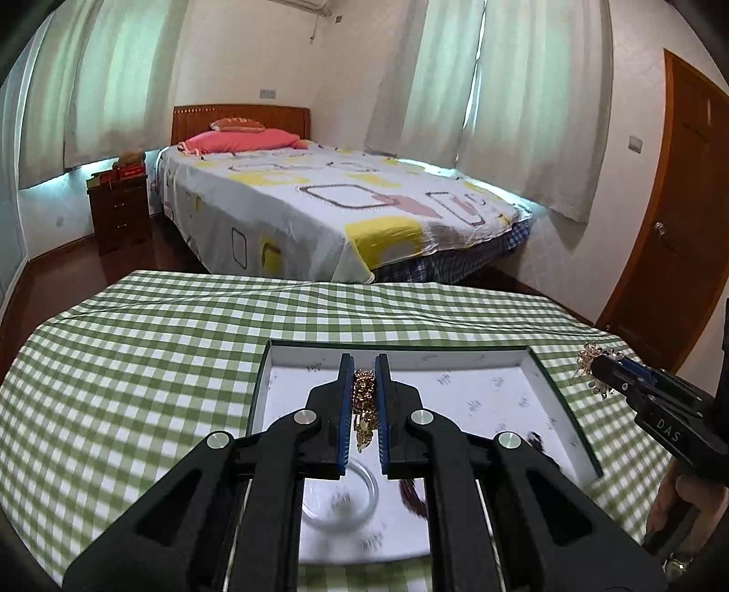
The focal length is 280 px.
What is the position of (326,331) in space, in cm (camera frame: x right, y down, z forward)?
(-4.8, 4.7, 35.0)

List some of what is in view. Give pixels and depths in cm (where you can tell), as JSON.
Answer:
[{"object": "dark green jewelry box", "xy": [565, 419], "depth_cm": 23.9}, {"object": "pale bangle", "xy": [342, 501]}, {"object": "wooden door", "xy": [684, 228]}, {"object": "gold chain", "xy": [363, 405]}, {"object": "bed", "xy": [342, 205], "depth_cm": 60.8}, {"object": "dark bead bracelet", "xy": [413, 494]}]

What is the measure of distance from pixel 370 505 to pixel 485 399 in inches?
7.17

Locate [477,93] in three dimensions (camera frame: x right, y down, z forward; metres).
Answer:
(0.709, -1.269, 1.341)

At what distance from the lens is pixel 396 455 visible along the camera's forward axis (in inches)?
2.44

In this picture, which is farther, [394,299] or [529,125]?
[529,125]

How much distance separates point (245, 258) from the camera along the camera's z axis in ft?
2.38

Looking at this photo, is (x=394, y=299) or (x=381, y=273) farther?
(x=381, y=273)

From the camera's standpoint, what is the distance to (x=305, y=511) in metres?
0.16

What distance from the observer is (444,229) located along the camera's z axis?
709 millimetres

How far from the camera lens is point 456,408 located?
27.4cm

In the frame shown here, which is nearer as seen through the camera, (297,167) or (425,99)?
(297,167)

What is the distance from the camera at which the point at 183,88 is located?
1397 millimetres

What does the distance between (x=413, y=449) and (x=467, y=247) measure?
2.884 feet

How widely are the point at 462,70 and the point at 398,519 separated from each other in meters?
2.03

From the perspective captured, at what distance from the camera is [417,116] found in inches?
63.40

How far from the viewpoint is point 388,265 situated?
1.882 ft

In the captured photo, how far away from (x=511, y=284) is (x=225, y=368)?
5.787 feet
